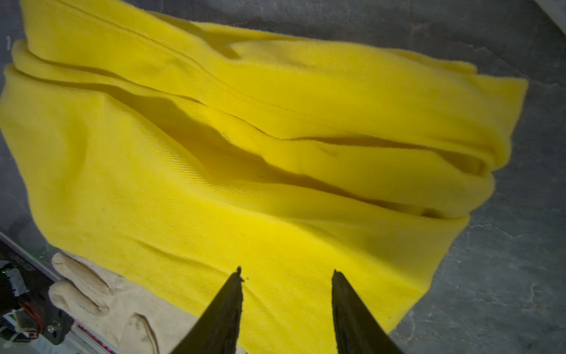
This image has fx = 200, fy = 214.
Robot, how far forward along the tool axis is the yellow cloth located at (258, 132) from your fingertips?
82 mm.
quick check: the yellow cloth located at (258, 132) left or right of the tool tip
Left.
